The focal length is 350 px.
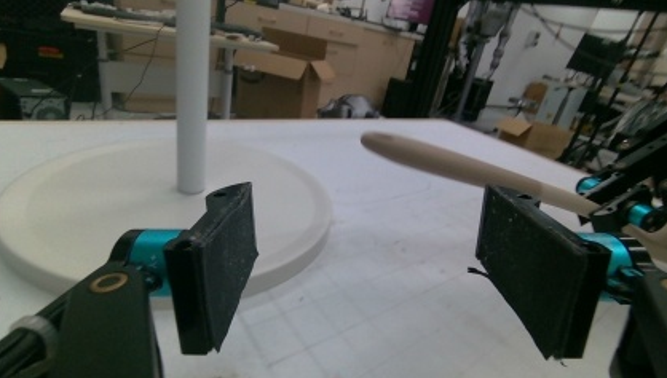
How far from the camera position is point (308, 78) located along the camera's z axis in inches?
89.65

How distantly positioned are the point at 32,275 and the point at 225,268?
147 mm

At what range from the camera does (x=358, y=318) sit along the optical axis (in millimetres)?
187

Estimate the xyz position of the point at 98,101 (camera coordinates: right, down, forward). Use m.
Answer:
(-1.593, -0.594, 2.330)

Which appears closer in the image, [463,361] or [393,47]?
[463,361]

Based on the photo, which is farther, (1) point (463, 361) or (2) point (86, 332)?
(1) point (463, 361)

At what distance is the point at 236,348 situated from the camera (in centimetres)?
15.6

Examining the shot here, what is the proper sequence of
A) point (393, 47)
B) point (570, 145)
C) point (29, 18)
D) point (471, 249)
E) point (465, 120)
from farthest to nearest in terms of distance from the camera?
point (465, 120) → point (393, 47) → point (570, 145) → point (29, 18) → point (471, 249)

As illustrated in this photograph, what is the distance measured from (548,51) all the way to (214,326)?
542.6cm

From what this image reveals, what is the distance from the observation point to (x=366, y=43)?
3.103 metres

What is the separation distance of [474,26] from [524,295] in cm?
374.6

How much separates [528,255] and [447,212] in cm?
24.9

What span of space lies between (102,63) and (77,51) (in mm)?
822

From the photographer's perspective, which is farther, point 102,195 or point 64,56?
point 64,56

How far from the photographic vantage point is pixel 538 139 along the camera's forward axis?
2.608 m

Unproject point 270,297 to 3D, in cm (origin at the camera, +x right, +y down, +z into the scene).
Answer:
(-3.4, 5.9, 18.8)

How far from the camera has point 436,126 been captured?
0.649 m

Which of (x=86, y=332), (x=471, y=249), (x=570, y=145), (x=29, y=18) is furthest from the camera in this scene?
(x=570, y=145)

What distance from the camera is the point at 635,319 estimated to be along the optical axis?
0.062 metres

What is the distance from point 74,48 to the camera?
83.90 inches

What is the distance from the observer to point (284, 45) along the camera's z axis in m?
2.470

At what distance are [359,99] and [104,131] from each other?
2.399 meters

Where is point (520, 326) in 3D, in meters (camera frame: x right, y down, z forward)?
(0.111, 0.081, 0.203)
